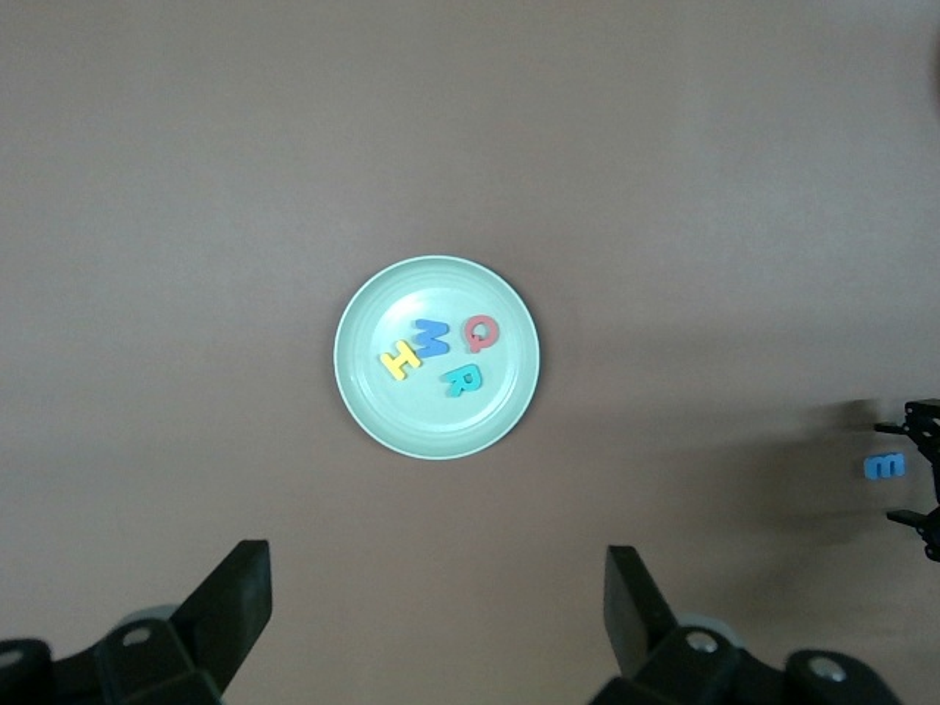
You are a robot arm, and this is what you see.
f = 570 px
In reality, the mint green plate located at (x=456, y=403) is 19.9 cm wide.
